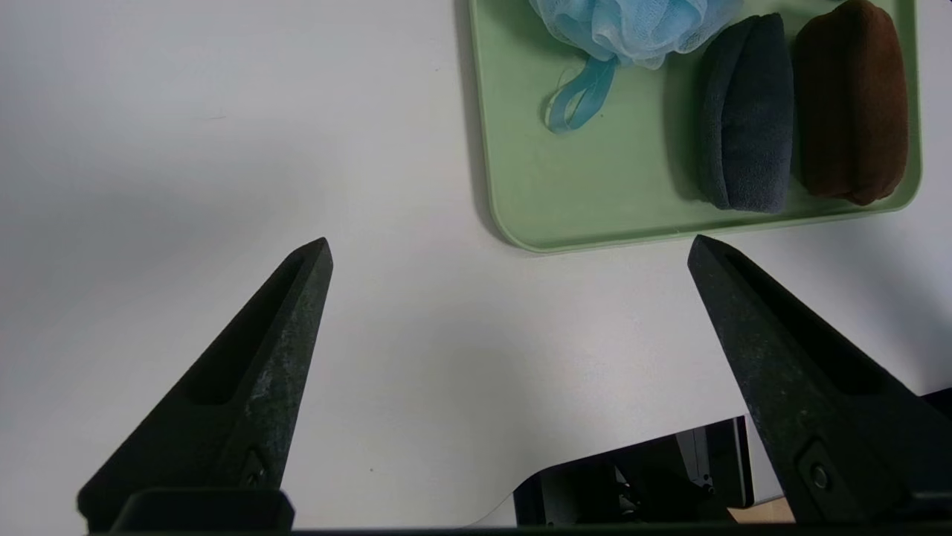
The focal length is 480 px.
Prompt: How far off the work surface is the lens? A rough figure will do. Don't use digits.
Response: twenty-nine centimetres

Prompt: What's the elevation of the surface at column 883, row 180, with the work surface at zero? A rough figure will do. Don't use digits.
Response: five centimetres

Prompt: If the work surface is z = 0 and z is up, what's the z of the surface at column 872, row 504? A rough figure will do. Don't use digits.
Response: twenty-four centimetres

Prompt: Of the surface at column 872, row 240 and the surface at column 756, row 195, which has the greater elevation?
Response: the surface at column 756, row 195

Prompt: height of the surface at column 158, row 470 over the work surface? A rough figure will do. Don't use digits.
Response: twenty-one centimetres

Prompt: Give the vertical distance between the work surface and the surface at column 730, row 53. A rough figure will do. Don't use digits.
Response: four centimetres

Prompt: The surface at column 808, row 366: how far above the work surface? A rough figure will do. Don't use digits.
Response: twenty-two centimetres

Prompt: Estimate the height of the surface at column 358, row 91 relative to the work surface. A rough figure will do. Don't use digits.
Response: zero centimetres

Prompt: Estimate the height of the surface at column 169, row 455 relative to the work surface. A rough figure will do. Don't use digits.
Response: twenty-one centimetres

